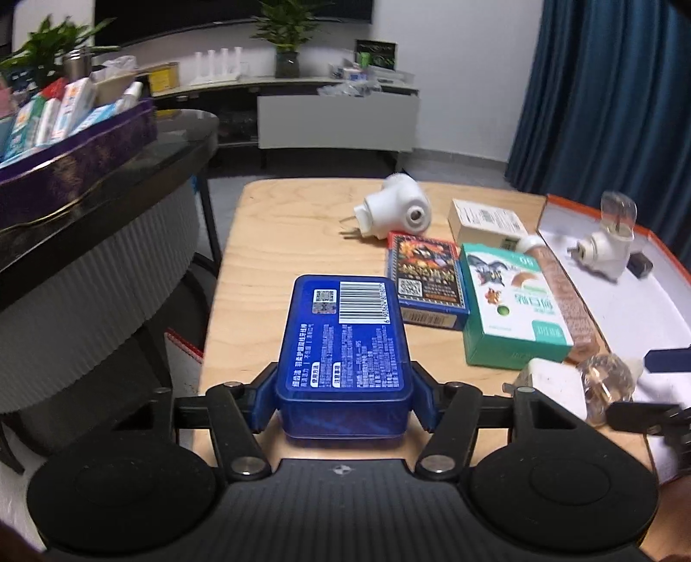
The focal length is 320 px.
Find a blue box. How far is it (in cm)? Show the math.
Pixel: (343, 329)
Opposite edges: (280, 357), (409, 357)
Span in pixels = 409 − 280 = 129 px
Actual span ≈ 5.4 cm
Distance = focal length × actual span ÷ span in pixels = 320 × 5.4 ÷ 129 = 13.4 cm
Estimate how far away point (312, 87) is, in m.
1.087
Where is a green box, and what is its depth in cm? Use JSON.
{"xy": [510, 311], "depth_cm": 19.0}
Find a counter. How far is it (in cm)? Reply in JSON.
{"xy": [277, 242], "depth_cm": 29.5}
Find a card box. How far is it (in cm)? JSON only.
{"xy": [426, 277], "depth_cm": 22.9}
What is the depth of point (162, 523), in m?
0.040
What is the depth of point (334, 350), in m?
0.135
